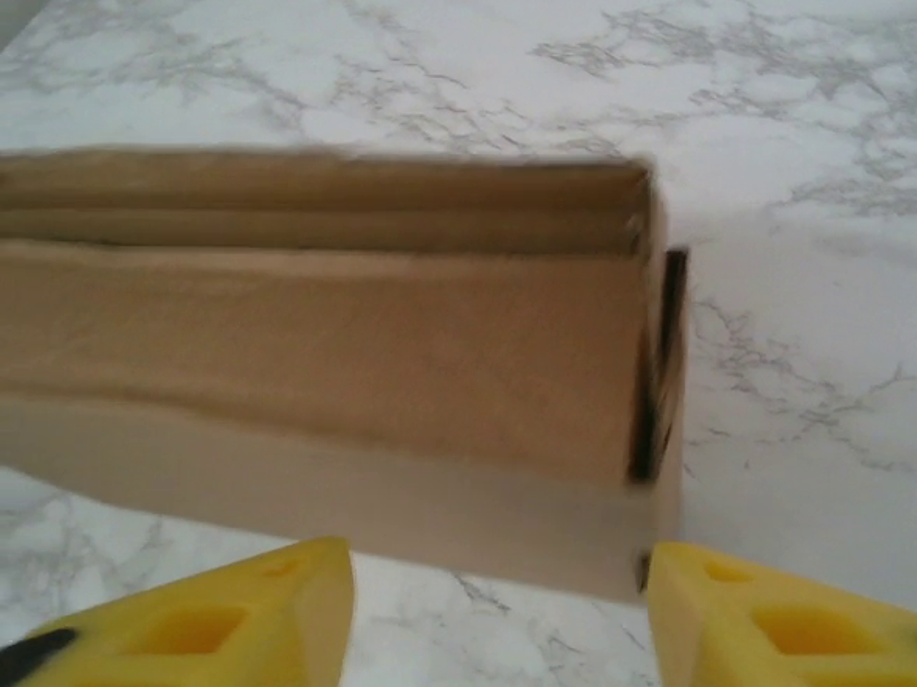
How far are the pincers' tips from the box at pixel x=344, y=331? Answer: Roughly 6.7 cm.
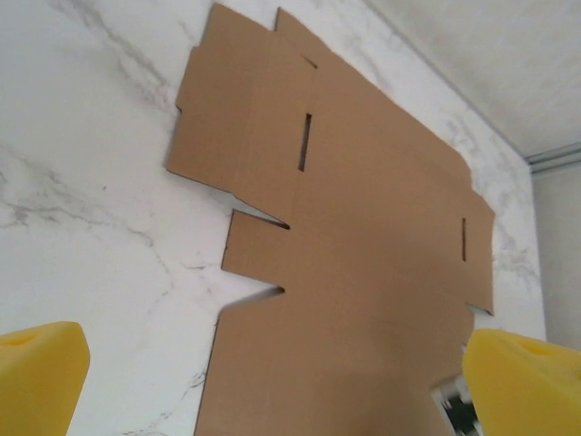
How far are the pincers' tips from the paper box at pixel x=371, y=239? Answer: Roughly 29.5 cm.
